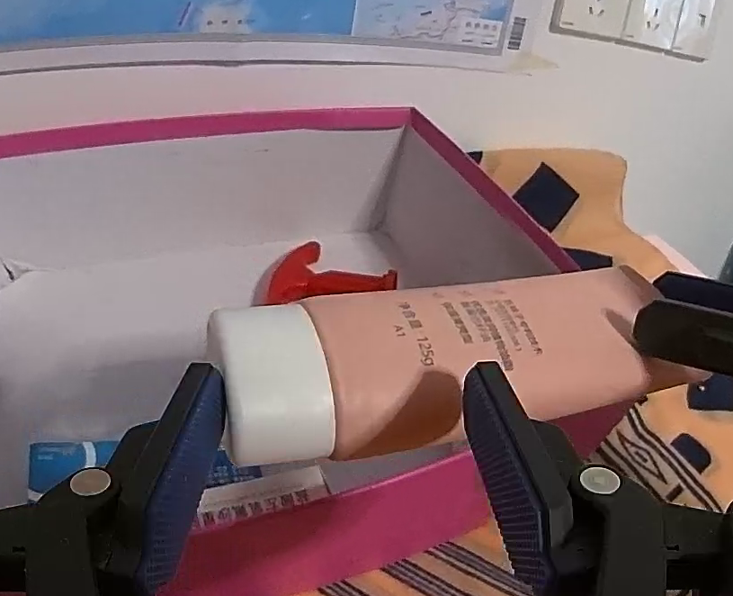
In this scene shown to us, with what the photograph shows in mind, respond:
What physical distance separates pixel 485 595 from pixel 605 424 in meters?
0.097

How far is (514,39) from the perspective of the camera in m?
0.397

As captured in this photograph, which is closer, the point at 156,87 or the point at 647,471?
the point at 647,471

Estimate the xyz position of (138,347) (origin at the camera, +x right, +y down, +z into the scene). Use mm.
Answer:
(-130, 31, 300)

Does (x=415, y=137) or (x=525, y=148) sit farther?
(x=525, y=148)

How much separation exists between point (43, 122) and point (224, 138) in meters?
0.125

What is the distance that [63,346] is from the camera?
0.938ft

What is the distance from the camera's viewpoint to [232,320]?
0.408ft

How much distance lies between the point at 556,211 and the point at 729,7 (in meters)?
0.333

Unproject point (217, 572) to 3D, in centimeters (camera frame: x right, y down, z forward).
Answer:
(-4.8, 9.2, 16.3)

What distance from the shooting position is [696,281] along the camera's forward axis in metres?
0.193

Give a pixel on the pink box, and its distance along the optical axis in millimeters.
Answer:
[254,554], 161 millimeters

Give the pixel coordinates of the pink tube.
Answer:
[460,356]

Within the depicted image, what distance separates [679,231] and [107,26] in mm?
722

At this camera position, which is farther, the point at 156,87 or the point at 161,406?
the point at 156,87

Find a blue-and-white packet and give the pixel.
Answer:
(65,464)

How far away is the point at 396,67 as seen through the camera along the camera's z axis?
377 mm

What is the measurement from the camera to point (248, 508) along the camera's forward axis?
157 mm

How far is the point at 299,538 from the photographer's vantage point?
164 millimetres

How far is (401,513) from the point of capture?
185 mm
